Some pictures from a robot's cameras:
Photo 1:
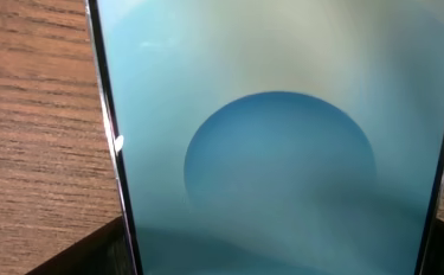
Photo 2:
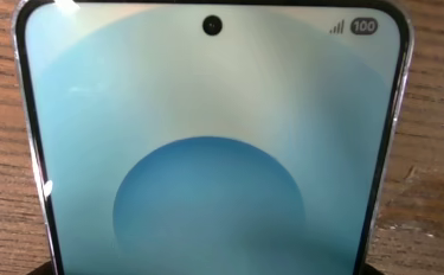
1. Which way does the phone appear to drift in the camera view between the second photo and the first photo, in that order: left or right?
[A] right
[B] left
A
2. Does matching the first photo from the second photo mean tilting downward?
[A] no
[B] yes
B
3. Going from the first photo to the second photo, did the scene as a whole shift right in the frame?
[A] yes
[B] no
B
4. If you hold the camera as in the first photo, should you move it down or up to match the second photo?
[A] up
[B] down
A
